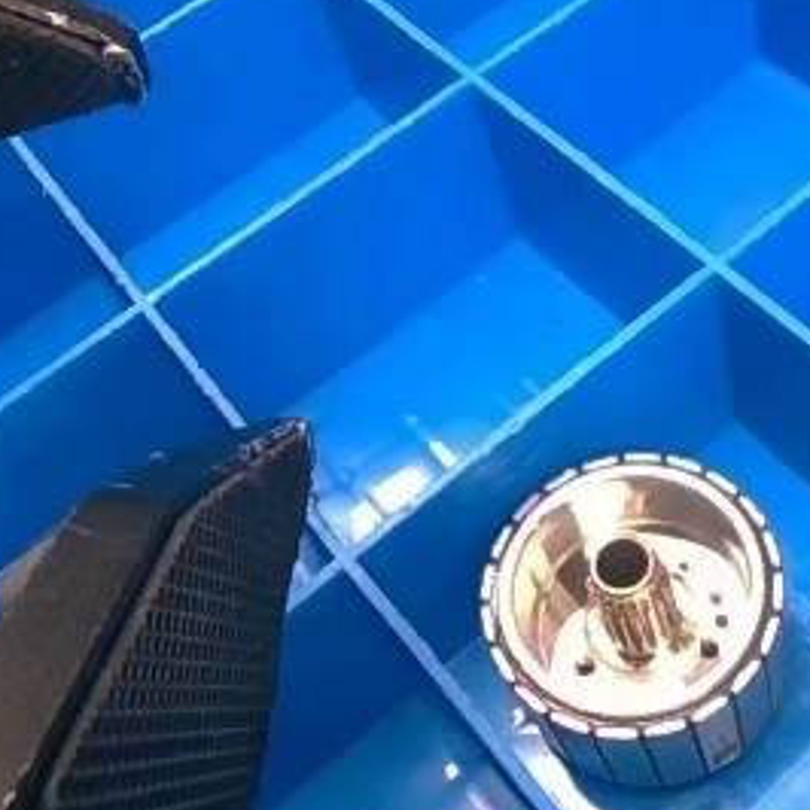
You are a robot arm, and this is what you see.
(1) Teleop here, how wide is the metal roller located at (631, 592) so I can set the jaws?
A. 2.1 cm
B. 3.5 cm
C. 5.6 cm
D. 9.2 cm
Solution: B
